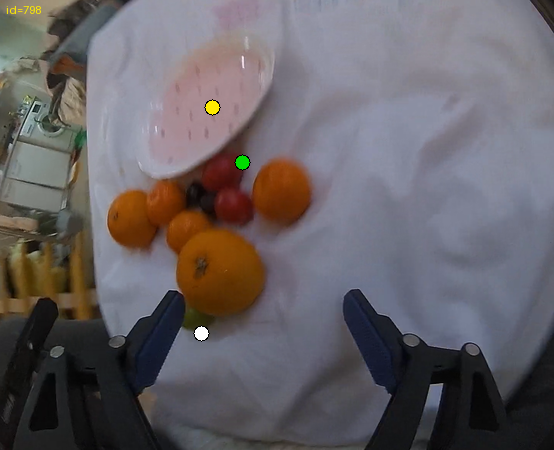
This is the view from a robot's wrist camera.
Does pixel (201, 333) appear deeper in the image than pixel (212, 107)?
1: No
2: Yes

1

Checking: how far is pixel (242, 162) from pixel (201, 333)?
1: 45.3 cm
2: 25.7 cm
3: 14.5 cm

3

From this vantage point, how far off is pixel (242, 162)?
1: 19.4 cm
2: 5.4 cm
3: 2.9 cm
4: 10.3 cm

1

